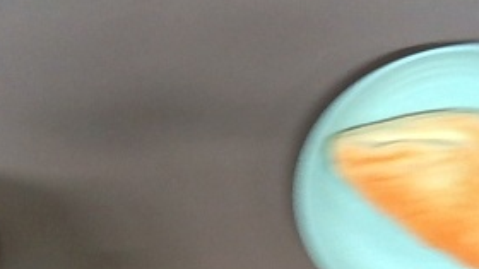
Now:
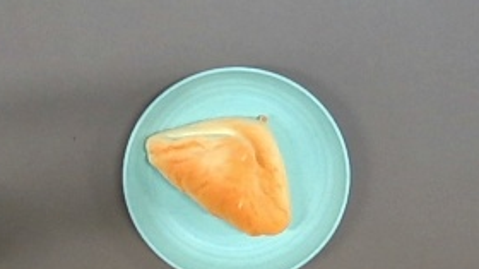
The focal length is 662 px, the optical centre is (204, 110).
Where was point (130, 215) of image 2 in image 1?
[308, 240]
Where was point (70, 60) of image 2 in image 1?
[225, 30]
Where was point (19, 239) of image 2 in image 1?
[159, 254]
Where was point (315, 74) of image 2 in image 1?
out of view
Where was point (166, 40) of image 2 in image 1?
[364, 0]
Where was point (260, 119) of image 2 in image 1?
out of view
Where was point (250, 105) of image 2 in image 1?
out of view
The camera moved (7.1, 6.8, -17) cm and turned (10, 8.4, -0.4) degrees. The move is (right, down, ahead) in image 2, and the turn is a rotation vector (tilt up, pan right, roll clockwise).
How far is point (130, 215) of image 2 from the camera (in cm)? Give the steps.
In image 1: (308, 240)
Lens distortion: small
Without the rotation = (308, 240) rotated by (-10, -8.4, 0.4) degrees = (211, 364)
Shift in y = 364 - 215 = 149 px
Pixels from centre = 364 - 110 = 254 px
Depth = (focal length * move down - pixels from centre * move ahead) / shift = (662 * 6.8 - 254 * (-17)) / 149 = (4501.6 - (-4318)) / 149 = 8819.6 / 149 = 59.2 cm
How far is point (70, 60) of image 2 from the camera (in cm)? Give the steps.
In image 1: (225, 30)
Lens distortion: small
Without the rotation = (225, 30) rotated by (-10, -8.4, 0.4) degrees = (128, 146)
Shift in y = 146 - 60 = 86 px
Pixels from centre = 146 - 110 = 36 px
Depth = (focal length * move down - pixels from centre * move ahead) / shift = (662 * 6.8 - 36 * (-17)) / 86 = (4501.6 - (-612)) / 86 = 5113.6 / 86 = 59.5 cm
